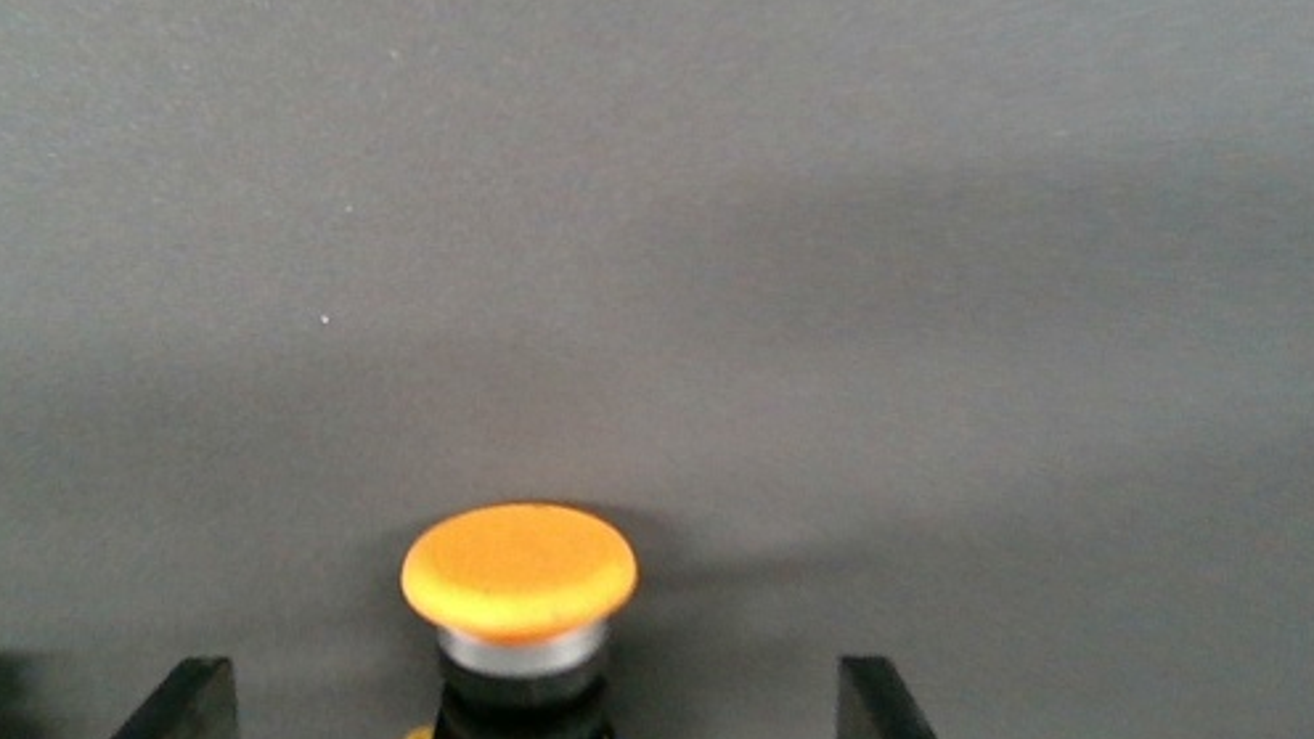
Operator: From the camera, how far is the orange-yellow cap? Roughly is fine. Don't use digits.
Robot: one hundred seventy millimetres
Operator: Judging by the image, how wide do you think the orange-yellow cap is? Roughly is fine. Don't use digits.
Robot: thirty-nine millimetres
